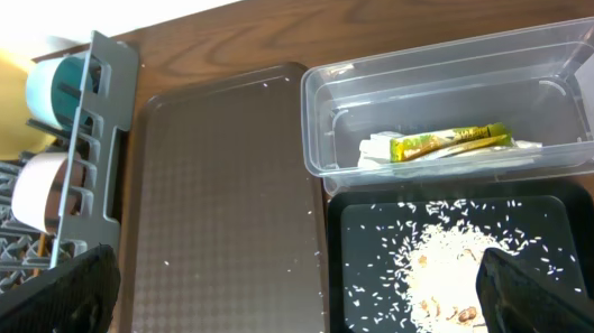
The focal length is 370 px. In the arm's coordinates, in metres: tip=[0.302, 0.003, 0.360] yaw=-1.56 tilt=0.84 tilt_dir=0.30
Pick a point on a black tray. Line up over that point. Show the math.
Black tray: at (555, 215)
Where the gripper would land: (391, 284)
Error right in the image ≈ 0.179 m
Error up in the image ≈ 0.069 m
Image right, in the arm's axes = (cos(yaw), sin(yaw)) = (cos(-1.56), sin(-1.56)) = (0.011, -1.000)
Image up, in the arm's axes = (-sin(yaw), cos(yaw)) = (1.000, 0.011)
Move = error right * image right + error up * image up = 0.179 * (0.011, -1.000) + 0.069 * (1.000, 0.011) = (0.071, -0.178) m
Target = tip + move = (0.302, 0.003) + (0.071, -0.178) = (0.373, -0.175) m
Distance to move = sqrt(0.071^2 + (-0.178)^2) = 0.192 m
Lined up to begin with (within 0.02 m)? 0.192 >= 0.02, so no
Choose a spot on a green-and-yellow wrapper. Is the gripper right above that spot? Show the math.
Green-and-yellow wrapper: at (414, 146)
Where the gripper would land: (391, 284)
Error right in the image ≈ 0.043 m
Error up in the image ≈ 0.152 m
Image right, in the arm's axes = (cos(yaw), sin(yaw)) = (cos(-1.56), sin(-1.56)) = (0.011, -1.000)
Image up, in the arm's axes = (-sin(yaw), cos(yaw)) = (1.000, 0.011)
Move = error right * image right + error up * image up = 0.043 * (0.011, -1.000) + 0.152 * (1.000, 0.011) = (0.152, -0.041) m
Target = tip + move = (0.302, 0.003) + (0.152, -0.041) = (0.454, -0.038) m
Distance to move = sqrt(0.152^2 + (-0.041)^2) = 0.157 m
Lined up (within 0.02 m)? 0.157 >= 0.02, so no
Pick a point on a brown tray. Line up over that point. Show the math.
Brown tray: at (227, 286)
Where the gripper would land: (391, 284)
Error right in the image ≈ -0.208 m
Error up in the image ≈ -0.004 m
Image right, in the arm's axes = (cos(yaw), sin(yaw)) = (cos(-1.56), sin(-1.56)) = (0.011, -1.000)
Image up, in the arm's axes = (-sin(yaw), cos(yaw)) = (1.000, 0.011)
Move = error right * image right + error up * image up = -0.208 * (0.011, -1.000) + (-0.004) * (1.000, 0.011) = (-0.006, 0.208) m
Target = tip + move = (0.302, 0.003) + (-0.006, 0.208) = (0.296, 0.211) m
Distance to move = sqrt((-0.006)^2 + 0.208^2) = 0.208 m
Lined up to begin with (within 0.02 m)? 0.208 >= 0.02, so no
